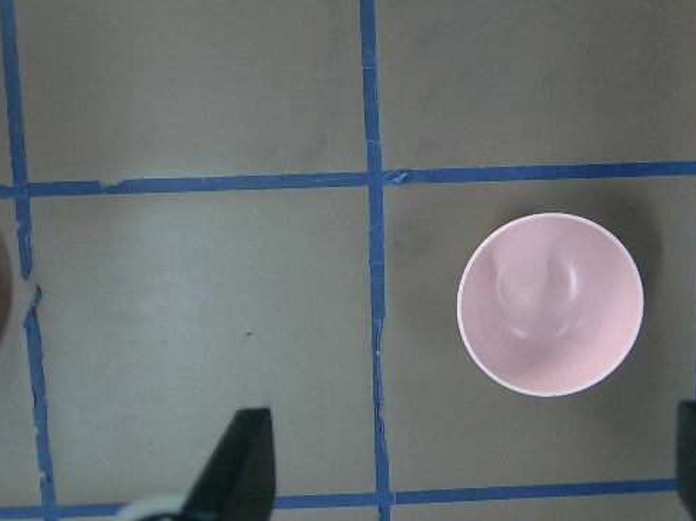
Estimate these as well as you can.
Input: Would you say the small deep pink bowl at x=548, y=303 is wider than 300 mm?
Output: No
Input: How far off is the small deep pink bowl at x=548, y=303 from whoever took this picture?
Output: 47.4 cm from the camera.
